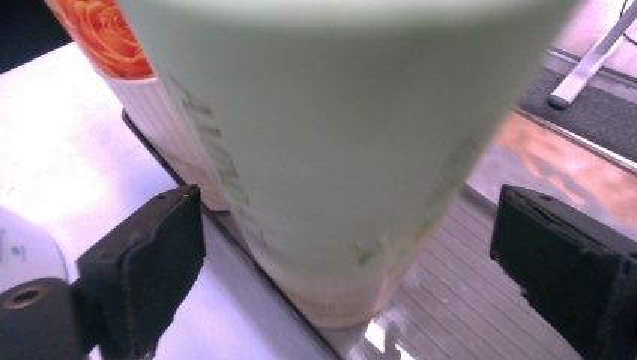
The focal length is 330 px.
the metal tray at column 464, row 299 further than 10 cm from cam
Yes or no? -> yes
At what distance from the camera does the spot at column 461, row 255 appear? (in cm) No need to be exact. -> about 20 cm
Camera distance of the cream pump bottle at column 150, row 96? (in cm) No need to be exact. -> about 13 cm
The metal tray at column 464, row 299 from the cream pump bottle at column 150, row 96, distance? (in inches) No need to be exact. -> about 8 in
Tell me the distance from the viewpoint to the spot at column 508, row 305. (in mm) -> about 188 mm
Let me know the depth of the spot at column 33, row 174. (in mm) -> about 253 mm
